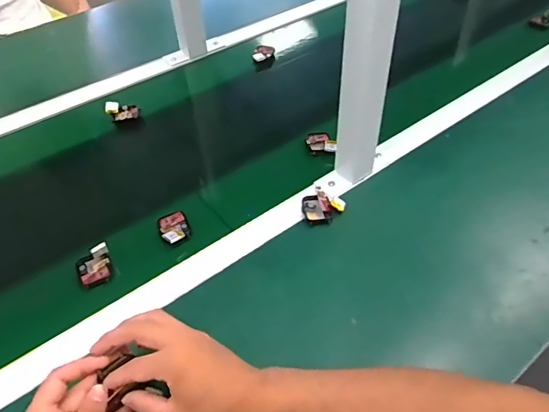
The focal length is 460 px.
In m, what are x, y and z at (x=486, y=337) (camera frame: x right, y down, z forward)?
(0.232, 0.144, 0.499)

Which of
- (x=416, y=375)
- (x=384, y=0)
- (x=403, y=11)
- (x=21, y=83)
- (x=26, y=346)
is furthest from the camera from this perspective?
(x=403, y=11)

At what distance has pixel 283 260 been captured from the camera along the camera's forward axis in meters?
0.567

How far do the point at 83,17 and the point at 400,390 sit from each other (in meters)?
1.119

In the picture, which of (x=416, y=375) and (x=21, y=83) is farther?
(x=21, y=83)

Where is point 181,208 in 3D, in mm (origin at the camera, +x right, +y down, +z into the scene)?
(-122, 4, 623)

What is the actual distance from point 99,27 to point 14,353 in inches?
83.50

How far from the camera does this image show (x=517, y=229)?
0.571 m

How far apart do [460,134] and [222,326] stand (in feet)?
1.452

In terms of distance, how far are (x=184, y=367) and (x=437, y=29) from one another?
169.5 centimetres

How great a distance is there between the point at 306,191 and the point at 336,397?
28.3cm

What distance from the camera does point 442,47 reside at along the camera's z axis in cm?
176.7

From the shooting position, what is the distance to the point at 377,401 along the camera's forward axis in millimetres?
388

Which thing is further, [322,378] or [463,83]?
[463,83]

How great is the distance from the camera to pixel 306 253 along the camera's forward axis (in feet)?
1.890

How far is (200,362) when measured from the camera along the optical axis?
1.325ft

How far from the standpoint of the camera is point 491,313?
50.8 cm

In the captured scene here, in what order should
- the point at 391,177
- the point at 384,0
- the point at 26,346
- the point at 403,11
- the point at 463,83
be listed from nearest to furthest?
1. the point at 384,0
2. the point at 26,346
3. the point at 391,177
4. the point at 463,83
5. the point at 403,11

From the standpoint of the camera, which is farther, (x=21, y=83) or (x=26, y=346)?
(x=21, y=83)

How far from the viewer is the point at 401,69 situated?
201.1 cm

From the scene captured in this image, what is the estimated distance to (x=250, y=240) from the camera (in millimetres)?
581

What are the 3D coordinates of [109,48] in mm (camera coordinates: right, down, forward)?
(-817, -783, 2351)

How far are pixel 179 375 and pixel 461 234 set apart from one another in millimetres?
373
